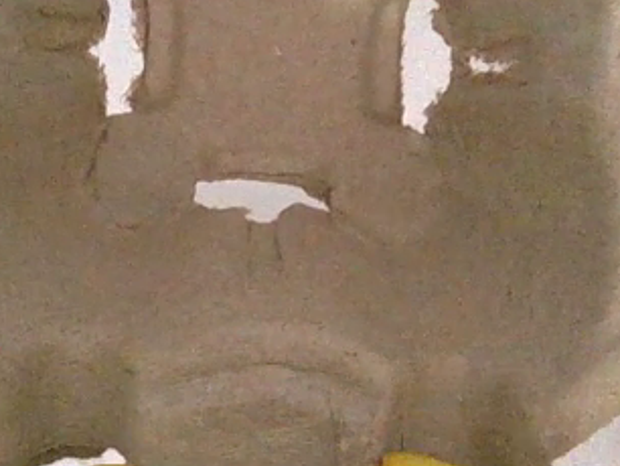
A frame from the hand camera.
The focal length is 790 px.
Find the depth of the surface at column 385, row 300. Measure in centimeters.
10 cm.
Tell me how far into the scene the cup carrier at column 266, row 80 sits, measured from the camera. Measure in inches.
4 in.
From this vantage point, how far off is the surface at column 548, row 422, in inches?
4 in.
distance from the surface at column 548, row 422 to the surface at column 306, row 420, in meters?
0.03 m.
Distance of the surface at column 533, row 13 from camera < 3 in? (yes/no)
No.
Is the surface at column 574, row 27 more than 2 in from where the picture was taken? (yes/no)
Yes.
